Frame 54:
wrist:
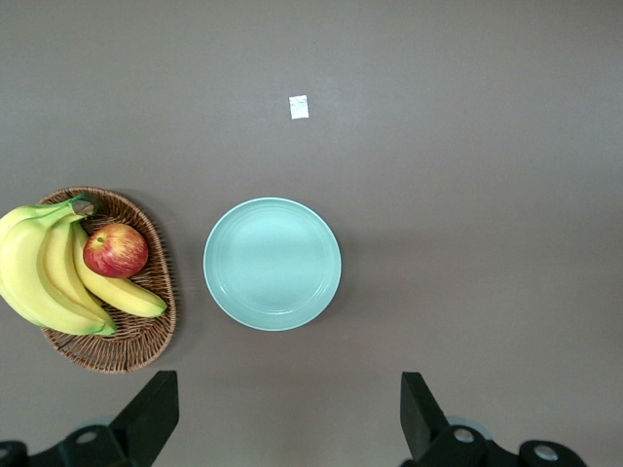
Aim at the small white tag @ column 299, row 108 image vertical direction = up
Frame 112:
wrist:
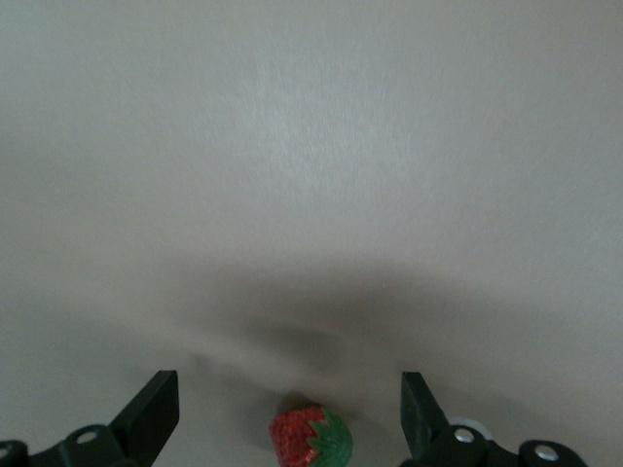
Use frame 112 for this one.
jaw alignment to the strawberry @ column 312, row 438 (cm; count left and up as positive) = [-0.9, -2.0]
